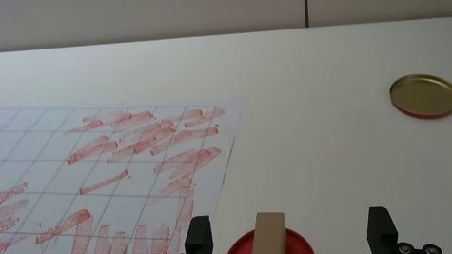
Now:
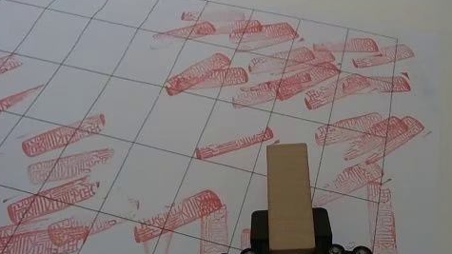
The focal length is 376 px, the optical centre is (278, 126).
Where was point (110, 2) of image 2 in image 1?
[40, 120]
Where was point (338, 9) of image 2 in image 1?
[181, 97]
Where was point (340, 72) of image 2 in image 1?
[175, 131]
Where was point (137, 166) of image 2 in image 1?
[43, 204]
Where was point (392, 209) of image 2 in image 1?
[193, 199]
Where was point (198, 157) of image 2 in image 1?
[80, 193]
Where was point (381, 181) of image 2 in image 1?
[189, 185]
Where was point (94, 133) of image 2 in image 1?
[19, 193]
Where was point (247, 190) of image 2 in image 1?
[107, 205]
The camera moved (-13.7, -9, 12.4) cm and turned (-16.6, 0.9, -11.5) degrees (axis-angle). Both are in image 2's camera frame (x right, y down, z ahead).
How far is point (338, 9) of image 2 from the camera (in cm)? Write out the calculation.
Same point in image 1: (181, 97)
Lens distortion: small
Without the rotation = (181, 97) rotated by (16.6, -0.9, 11.5) degrees = (187, -40)
Disparity in x = 187 - 338 = -151 px
Pixels from centre = 187 - 278 = -91 px
Depth = (focal length × move right - pixels from centre × move ahead) / disparity = (376 × (-13.7) - (-91) × 12.4) / (-151) = (-5151.2 - (-1128.4)) / (-151) = -4022.8 / (-151) = 26.6 cm
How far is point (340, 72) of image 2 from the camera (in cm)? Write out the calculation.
Same point in image 1: (175, 131)
Lens distortion: small
Without the rotation = (175, 131) rotated by (16.6, -0.9, 11.5) degrees = (176, -3)
Disparity in x = 176 - 340 = -164 px
Pixels from centre = 176 - 278 = -102 px
Depth = (focal length × move right - pixels from centre × move ahead) / disparity = (376 × (-13.7) - (-102) × 12.4) / (-164) = (-5151.2 - (-1264.8)) / (-164) = -3886.4 / (-164) = 23.7 cm
